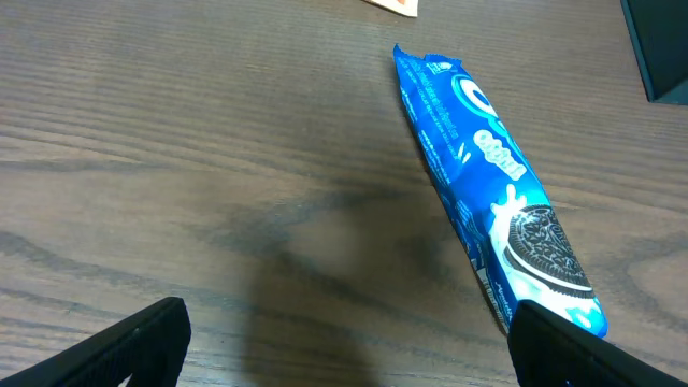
[request] fingertips to the blue Oreo pack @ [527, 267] under 5.2 centimeters? True or false?
[reply] false
